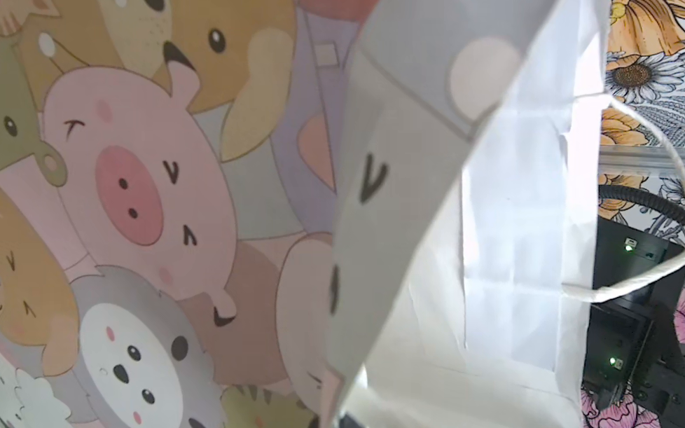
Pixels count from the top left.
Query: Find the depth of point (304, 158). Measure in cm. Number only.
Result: 8.7
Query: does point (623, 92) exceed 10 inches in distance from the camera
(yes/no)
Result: yes
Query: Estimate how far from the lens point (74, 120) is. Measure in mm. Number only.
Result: 115
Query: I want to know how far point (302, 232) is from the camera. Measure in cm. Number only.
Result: 9.4
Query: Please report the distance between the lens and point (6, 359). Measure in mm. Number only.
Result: 193
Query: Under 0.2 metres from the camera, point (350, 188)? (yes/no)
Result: yes
